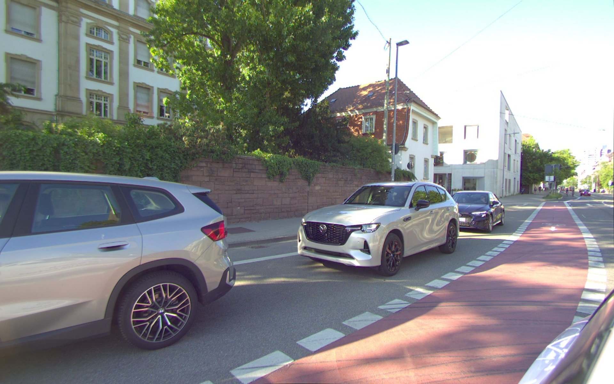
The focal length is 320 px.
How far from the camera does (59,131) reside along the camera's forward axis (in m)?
8.42

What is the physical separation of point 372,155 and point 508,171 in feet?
125

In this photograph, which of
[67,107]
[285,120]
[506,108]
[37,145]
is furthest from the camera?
[506,108]

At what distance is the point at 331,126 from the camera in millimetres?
20477

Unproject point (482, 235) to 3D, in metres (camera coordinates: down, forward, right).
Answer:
(1.43, 10.07, 5.71)

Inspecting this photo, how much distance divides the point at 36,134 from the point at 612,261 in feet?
44.4

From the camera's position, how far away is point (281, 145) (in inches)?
685

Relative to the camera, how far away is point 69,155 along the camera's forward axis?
27.1 feet

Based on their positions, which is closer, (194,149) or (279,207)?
(194,149)

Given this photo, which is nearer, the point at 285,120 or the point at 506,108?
the point at 285,120

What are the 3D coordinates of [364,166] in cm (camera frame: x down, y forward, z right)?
(-127, 1896, 367)

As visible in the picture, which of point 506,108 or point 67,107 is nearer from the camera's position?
point 67,107

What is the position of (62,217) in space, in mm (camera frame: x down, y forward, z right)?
(279, 3158, -2392)

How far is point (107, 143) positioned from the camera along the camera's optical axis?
874 centimetres

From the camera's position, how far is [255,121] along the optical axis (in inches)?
585

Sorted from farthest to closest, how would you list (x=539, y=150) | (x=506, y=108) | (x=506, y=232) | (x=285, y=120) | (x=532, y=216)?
(x=539, y=150)
(x=506, y=108)
(x=532, y=216)
(x=285, y=120)
(x=506, y=232)

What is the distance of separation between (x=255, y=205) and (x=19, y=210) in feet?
32.0

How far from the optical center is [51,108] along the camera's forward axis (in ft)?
82.2

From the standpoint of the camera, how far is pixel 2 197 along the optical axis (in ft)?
8.99

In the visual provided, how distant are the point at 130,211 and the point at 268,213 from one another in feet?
31.9

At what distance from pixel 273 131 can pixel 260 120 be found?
2.86 ft

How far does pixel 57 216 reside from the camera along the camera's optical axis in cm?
310

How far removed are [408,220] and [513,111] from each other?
5474 cm
